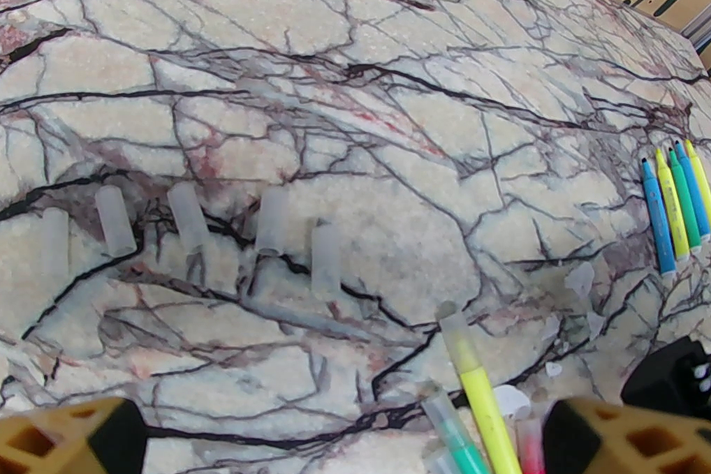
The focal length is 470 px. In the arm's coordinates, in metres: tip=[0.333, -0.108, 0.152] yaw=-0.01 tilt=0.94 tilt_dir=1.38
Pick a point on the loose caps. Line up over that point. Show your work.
Loose caps: at (116, 221)
Spot straight below the gripper: (252, 410)
Error right in the image ≈ -0.079 m
Error up in the image ≈ 0.091 m
Image right, in the arm's axes = (cos(yaw), sin(yaw)) = (cos(-0.01), sin(-0.01)) = (1.000, -0.010)
Image up, in the arm's axes = (-sin(yaw), cos(yaw)) = (0.010, 1.000)
Move = error right · image right + error up · image up = -0.079 · (1.000, -0.010) + 0.091 · (0.010, 1.000) = (-0.078, 0.092) m
New position = tip + move = (0.333, -0.108) + (-0.078, 0.092) = (0.255, -0.016) m
Length of the move = √((-0.078)² + 0.092²) = 0.121 m
Lined up to begin with (within 0.02 m)? 0.121 ≥ 0.02, so no
